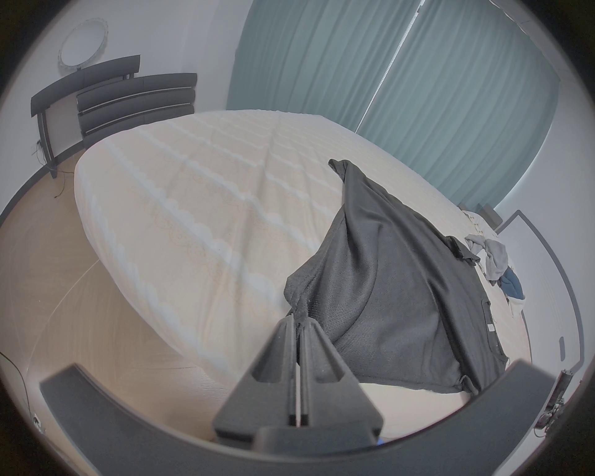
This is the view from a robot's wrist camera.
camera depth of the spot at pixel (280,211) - 200 millimeters
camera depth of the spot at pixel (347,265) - 160 millimeters
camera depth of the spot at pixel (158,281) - 105 millimeters
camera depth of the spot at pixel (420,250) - 221 millimeters
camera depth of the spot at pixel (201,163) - 211 millimeters
